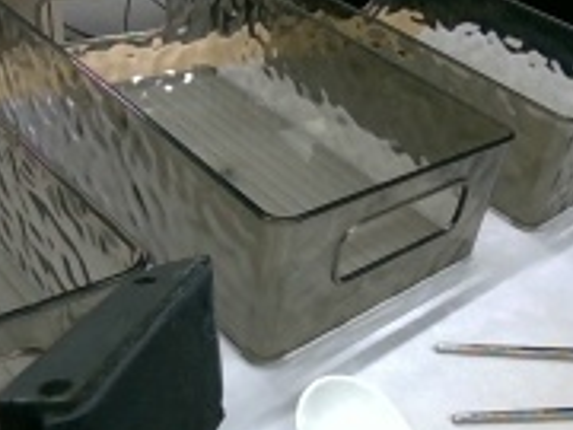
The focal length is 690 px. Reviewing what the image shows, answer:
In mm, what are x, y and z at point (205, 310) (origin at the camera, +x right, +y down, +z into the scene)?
(-10, 12, 89)

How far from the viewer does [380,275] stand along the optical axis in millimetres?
314

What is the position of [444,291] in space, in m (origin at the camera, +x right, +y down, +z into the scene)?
(0.080, 0.039, 0.344)

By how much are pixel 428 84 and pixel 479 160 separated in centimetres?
6.9

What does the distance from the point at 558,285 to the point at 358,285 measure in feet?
0.42

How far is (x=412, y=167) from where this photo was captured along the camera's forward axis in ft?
1.29

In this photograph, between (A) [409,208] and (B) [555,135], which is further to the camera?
(A) [409,208]

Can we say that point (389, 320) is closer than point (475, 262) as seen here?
Yes

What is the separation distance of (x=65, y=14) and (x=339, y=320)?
0.26 metres

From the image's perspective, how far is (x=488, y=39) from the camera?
54.9 cm

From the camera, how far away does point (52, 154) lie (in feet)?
1.28

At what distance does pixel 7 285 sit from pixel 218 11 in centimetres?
25.6

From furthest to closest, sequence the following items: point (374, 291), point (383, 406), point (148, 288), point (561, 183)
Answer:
point (561, 183), point (374, 291), point (383, 406), point (148, 288)

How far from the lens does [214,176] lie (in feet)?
0.88

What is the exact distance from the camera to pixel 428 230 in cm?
38.3

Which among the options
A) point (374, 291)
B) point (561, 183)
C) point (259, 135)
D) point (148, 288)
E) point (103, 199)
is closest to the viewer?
point (148, 288)

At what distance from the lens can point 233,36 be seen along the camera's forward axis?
494 mm

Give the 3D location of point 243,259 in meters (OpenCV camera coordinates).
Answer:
(-0.015, 0.017, 0.269)

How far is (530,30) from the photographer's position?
51.7cm

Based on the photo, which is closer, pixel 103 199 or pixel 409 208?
pixel 103 199

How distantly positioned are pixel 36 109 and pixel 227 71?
0.512 feet

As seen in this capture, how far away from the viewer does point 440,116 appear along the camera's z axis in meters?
0.36

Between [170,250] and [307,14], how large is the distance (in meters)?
0.19
